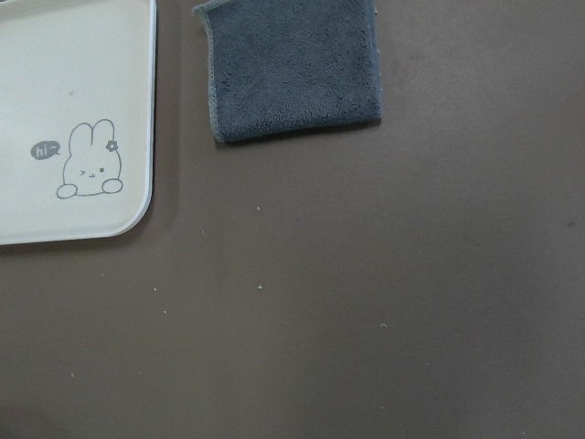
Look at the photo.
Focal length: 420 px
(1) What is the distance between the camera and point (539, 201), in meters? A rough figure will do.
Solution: Roughly 0.27 meters from the viewpoint.
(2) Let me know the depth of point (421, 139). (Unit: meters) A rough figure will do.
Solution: Around 0.29 meters.
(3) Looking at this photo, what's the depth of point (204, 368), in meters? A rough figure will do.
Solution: Maybe 0.29 meters.
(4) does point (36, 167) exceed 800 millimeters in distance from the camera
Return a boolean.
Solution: False
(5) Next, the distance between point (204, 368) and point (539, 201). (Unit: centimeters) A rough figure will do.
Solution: Around 25 centimeters.
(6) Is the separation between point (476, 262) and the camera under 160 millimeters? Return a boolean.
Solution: False
